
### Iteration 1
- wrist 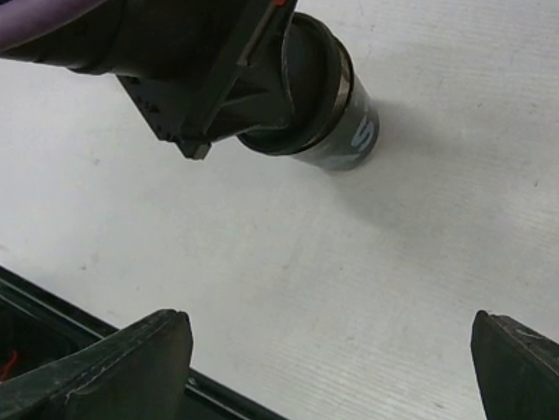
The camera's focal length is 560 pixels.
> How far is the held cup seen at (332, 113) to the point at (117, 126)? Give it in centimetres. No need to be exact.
31
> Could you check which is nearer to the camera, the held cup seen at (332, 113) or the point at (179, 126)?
point at (179, 126)
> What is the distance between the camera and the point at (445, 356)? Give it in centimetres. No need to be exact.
37

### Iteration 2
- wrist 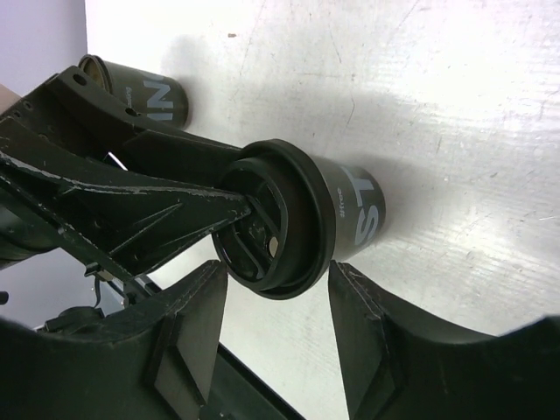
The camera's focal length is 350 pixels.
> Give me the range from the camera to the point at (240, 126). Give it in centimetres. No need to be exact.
34

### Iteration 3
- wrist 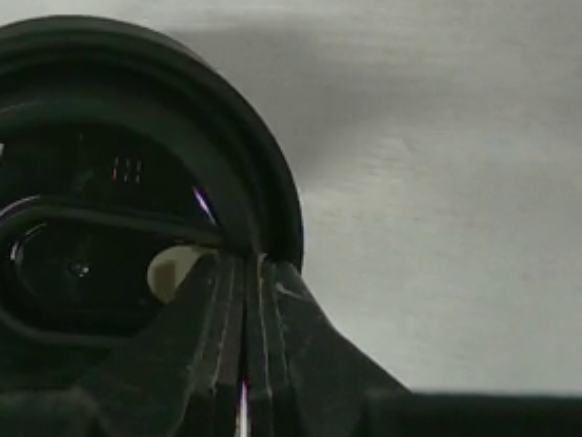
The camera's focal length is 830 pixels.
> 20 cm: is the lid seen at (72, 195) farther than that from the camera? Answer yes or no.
No.
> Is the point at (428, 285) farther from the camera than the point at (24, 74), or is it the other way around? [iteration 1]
point at (24, 74)
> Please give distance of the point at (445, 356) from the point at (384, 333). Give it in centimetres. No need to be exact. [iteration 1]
5

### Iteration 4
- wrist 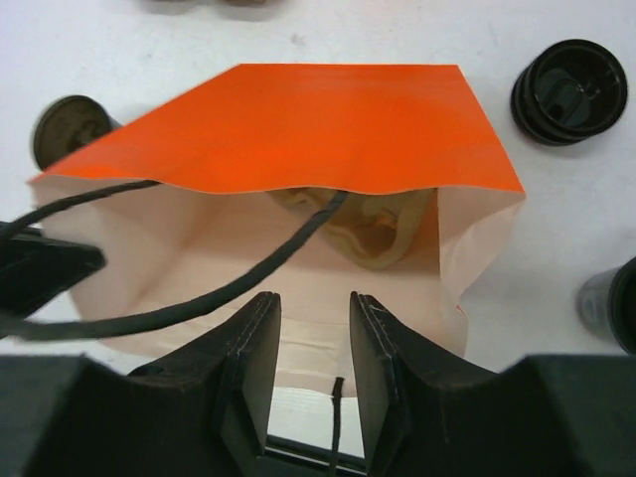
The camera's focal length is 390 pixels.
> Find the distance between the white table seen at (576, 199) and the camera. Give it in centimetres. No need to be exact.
37
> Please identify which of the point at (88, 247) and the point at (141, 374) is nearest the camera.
point at (141, 374)
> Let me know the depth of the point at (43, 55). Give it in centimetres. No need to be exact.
53

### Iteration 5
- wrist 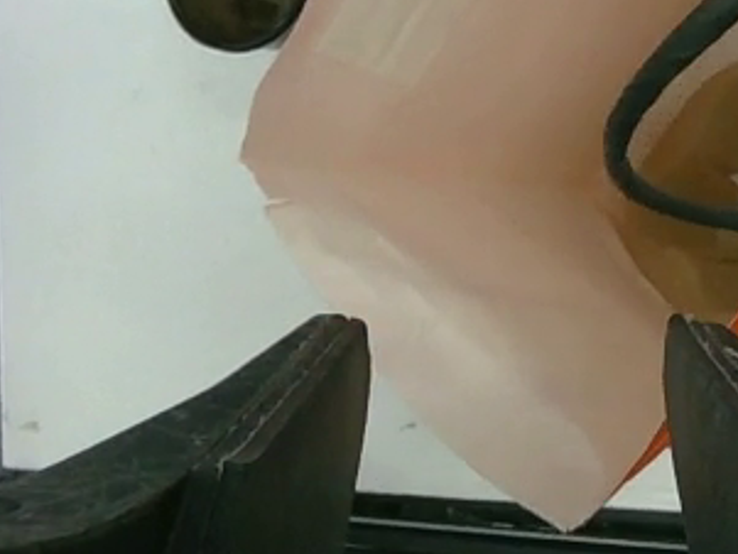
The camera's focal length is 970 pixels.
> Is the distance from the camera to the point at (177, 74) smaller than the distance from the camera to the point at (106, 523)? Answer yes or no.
No.
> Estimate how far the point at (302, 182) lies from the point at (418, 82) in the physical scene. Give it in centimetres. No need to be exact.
5
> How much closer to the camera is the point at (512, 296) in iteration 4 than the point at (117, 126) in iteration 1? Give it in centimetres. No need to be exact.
20

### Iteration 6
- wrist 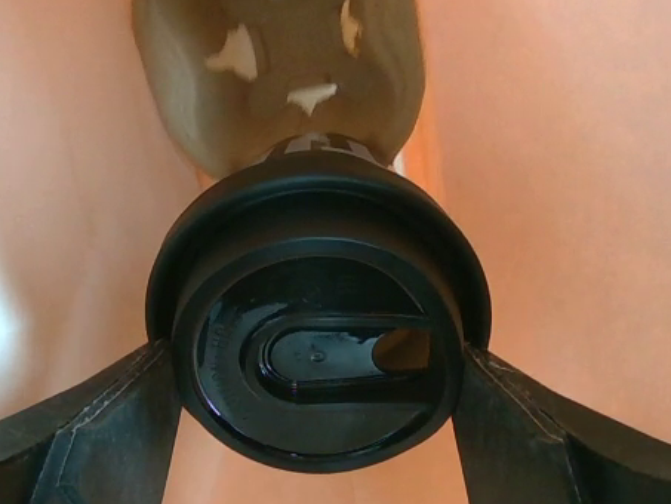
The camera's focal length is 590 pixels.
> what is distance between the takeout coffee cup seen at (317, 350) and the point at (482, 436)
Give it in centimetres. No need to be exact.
4
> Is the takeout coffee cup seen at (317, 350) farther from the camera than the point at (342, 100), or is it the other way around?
point at (342, 100)
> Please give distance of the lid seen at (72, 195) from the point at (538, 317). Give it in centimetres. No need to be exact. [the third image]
16
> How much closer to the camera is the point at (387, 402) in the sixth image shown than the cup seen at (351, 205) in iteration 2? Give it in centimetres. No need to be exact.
5
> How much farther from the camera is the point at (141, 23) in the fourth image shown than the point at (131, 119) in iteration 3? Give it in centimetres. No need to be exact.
35
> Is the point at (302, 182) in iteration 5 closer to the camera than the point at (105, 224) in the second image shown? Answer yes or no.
No.
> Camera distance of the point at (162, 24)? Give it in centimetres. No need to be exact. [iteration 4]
50
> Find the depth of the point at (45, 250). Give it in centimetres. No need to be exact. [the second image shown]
21
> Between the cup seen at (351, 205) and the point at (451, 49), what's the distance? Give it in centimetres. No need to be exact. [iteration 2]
11
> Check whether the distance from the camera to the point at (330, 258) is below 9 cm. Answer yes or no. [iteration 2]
No.
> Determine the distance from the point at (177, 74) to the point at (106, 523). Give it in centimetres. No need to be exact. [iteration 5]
55
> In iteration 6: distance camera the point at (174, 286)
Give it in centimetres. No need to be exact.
14
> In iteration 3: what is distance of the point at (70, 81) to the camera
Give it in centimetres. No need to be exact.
15
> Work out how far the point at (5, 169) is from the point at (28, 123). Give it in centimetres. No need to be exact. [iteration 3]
1
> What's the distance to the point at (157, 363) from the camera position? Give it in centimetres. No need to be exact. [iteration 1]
12
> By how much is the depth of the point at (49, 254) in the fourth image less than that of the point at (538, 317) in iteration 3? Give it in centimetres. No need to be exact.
6
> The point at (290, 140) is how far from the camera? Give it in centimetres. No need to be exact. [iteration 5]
23
